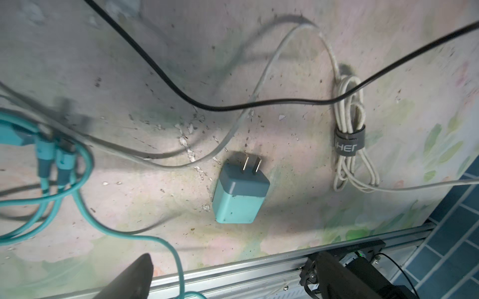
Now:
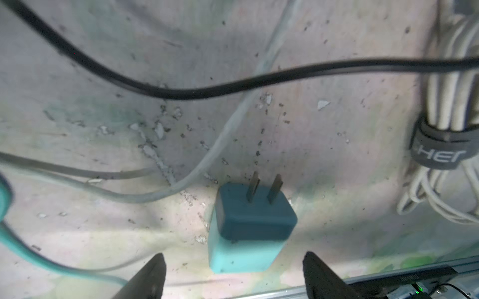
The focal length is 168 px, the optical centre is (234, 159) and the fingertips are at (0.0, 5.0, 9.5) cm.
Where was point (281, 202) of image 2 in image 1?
[260, 175]
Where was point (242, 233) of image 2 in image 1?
[238, 190]
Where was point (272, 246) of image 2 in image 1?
[256, 201]
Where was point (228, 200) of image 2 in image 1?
[229, 171]
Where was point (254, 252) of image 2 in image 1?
[244, 203]
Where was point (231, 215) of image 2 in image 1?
[231, 178]
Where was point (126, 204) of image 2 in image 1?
[161, 177]
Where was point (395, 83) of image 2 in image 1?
[319, 107]
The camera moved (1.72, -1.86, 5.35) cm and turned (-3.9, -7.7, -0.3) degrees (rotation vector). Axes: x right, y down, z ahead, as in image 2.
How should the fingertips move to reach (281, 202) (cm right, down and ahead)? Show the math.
Same point in image 1: (260, 175)
Lens distortion: small
Without the rotation = (260, 175) rotated by (3.9, 7.7, 0.3) degrees = (284, 164)
Parallax in y = 164 - 202 = -38 px
Pixels from centre = 164 - 159 = 5 px
Depth = (focal length * move down - pixels from centre * move ahead) / parallax = (168 * (-1.86) - 5 * 5.35) / (-38) = (-312.48 - 26.75) / (-38) = -339.23 / (-38) = 8.9 cm
Right of the camera: about 2.5 cm
Down from the camera: about 2.1 cm
Offset = (right, down, depth) - fingertips = (2.5, 2.1, 8.9) - (0.0, 5.0, 9.5) = (2.5, -2.9, -0.6) cm
Between the fingers? no
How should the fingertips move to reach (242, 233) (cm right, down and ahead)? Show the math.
Same point in image 1: (238, 190)
Lens distortion: small
Without the rotation = (238, 190) rotated by (3.9, 7.7, 0.3) degrees = (261, 179)
Parallax in y = 179 - 233 = -54 px
Pixels from centre = 179 - 159 = 20 px
Depth = (focal length * move down - pixels from centre * move ahead) / parallax = (168 * (-1.86) - 20 * 5.35) / (-54) = (-312.48 - 107) / (-54) = -419.48 / (-54) = 7.8 cm
Right of the camera: about 0.4 cm
Down from the camera: about 3.2 cm
Offset = (right, down, depth) - fingertips = (0.4, 3.2, 7.8) - (0.0, 5.0, 9.5) = (0.4, -1.8, -1.7) cm
Between the fingers? no
